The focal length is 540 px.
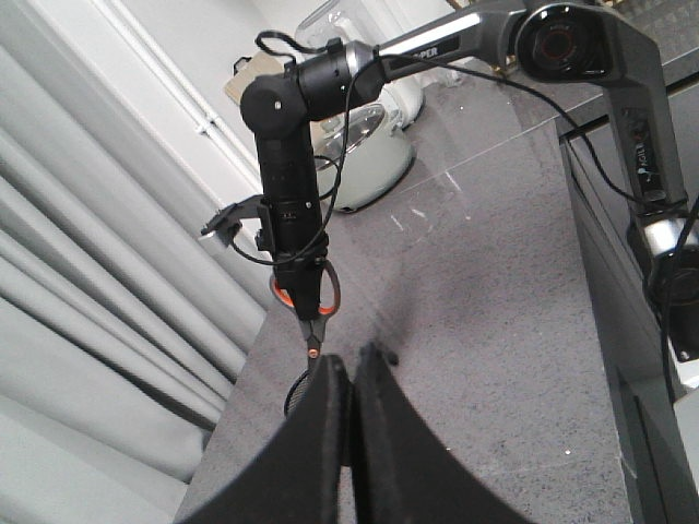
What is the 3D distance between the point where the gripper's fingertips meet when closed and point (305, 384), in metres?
0.674

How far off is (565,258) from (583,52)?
333mm

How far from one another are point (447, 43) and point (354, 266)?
23.94 inches

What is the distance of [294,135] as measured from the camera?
0.510 metres

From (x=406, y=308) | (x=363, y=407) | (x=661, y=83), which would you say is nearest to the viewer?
(x=363, y=407)

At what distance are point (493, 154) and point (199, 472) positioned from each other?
29.54 inches

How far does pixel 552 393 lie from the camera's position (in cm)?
56.4

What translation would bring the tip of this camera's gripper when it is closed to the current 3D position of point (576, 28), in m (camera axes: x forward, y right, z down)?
(0.307, 0.177, -0.198)

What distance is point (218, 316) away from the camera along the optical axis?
1.067m

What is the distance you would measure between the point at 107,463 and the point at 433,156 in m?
0.838

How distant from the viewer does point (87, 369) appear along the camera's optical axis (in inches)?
31.62

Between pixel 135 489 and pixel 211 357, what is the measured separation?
295 millimetres

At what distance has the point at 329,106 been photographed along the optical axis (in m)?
0.491

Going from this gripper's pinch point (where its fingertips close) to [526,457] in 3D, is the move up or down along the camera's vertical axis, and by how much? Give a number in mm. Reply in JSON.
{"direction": "down", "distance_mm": 179}

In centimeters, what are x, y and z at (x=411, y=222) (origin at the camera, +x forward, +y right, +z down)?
(102.1, 11.6, -3.5)

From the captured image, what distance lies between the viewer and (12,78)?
88.6cm

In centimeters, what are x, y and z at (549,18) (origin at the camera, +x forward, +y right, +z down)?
(42.1, 15.5, -17.2)

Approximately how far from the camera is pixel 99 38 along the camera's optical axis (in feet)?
3.423

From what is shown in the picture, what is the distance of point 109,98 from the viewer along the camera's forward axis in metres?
1.033

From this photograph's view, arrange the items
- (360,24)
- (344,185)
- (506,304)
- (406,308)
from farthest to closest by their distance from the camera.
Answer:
(360,24) → (344,185) → (406,308) → (506,304)

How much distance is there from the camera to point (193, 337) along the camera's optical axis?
995 mm

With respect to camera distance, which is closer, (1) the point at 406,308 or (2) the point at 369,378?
(2) the point at 369,378

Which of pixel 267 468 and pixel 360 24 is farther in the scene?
pixel 360 24

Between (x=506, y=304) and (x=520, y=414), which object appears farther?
(x=506, y=304)

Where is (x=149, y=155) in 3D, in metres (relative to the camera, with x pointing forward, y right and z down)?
(1.063, -0.395, -0.166)

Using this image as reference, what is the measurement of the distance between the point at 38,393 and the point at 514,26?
2.425 feet

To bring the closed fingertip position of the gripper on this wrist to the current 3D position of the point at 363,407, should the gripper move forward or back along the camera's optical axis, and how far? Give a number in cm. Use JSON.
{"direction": "back", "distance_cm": 2.5}
